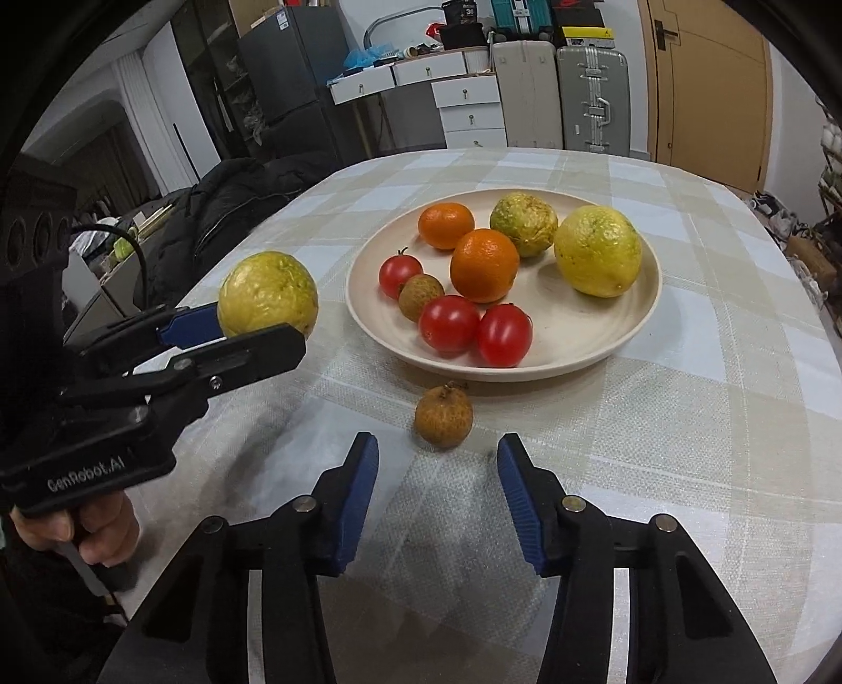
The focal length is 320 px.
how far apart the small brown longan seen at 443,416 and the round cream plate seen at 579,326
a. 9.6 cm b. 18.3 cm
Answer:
a.
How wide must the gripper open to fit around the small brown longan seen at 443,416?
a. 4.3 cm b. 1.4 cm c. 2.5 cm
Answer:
c.
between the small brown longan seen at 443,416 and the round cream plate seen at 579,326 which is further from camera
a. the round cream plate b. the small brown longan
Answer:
a.
